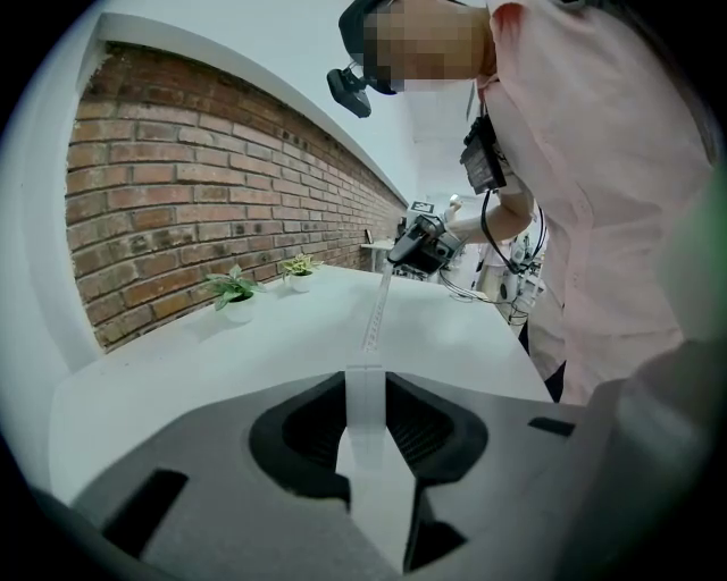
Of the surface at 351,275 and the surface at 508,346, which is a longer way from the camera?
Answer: That would be the surface at 351,275.
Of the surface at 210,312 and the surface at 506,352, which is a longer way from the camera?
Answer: That would be the surface at 210,312.
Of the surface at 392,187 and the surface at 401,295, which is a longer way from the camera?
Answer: That would be the surface at 392,187.
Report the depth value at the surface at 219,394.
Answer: Maybe 0.127 metres.
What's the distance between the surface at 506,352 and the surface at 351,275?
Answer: I get 0.471 metres.
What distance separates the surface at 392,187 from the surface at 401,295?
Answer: 1.885 metres or so.
